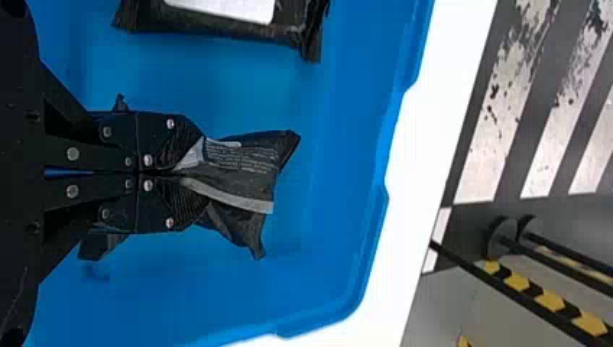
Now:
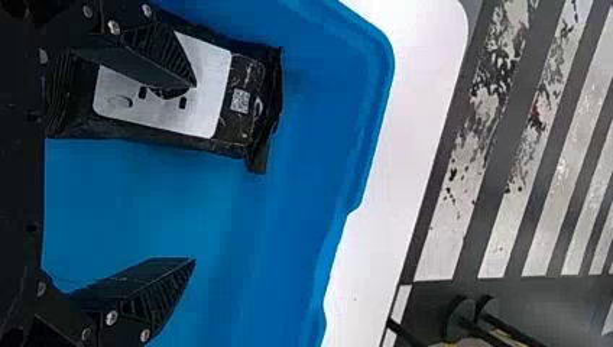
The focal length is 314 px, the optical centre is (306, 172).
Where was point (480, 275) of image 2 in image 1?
[523, 194]
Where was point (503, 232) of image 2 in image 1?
[550, 149]
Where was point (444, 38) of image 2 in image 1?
out of view
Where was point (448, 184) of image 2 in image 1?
[490, 102]
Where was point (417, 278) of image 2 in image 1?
[457, 200]
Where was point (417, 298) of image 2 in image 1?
[457, 220]
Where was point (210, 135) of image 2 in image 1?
[268, 19]
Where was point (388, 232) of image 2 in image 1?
[437, 128]
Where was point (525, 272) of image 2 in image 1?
[573, 189]
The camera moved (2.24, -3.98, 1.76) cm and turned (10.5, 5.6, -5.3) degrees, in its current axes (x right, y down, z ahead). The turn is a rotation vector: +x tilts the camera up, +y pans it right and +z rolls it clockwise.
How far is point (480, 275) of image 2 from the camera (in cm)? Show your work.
Match in image 1: (523, 194)
Lens distortion: small
Corrected for the turn = (523, 194) rotated by (-10.5, -5.6, 5.3) degrees = (481, 268)
Disparity in y = 268 − 275 = -7 px, too small to triangulate
Depth by eye ≈ 217.0 cm
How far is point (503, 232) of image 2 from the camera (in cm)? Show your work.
Match in image 1: (550, 149)
Lens distortion: small
Corrected for the turn = (550, 149) rotated by (-10.5, -5.6, 5.3) degrees = (505, 226)
Disparity in y = 226 − 232 = -6 px, too small to triangulate
Depth by eye ≈ 222.8 cm
